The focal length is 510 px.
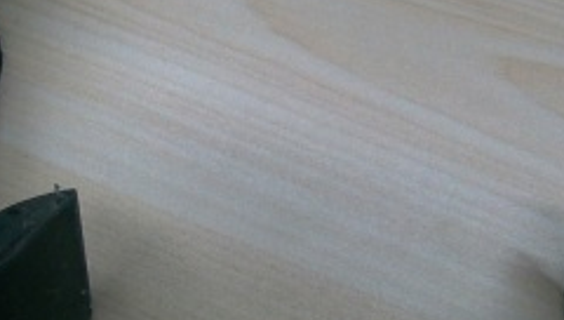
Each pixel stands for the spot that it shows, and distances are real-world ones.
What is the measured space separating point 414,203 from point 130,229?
59 millimetres

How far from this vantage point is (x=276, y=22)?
13.1cm

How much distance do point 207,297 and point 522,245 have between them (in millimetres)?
64

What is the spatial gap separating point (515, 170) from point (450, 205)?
18mm

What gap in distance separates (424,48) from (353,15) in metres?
0.020

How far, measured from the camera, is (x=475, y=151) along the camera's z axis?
113mm

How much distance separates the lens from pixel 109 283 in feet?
0.326

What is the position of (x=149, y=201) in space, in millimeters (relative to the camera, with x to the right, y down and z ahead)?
(-28, 9, 108)

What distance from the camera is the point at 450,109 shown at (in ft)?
0.389

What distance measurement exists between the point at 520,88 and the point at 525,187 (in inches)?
1.04

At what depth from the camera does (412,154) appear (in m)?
0.113

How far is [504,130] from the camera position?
11.6 centimetres

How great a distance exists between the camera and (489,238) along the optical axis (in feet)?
0.340

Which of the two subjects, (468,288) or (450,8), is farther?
(450,8)

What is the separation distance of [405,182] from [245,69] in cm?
4.6

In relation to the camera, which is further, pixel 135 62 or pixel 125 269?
pixel 135 62

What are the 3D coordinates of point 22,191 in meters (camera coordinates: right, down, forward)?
(-0.056, 0.007, 0.109)

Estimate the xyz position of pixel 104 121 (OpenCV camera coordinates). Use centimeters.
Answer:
(-4.1, -0.9, 11.7)

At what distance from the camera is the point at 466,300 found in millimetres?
98

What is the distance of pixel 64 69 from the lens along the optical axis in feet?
0.408
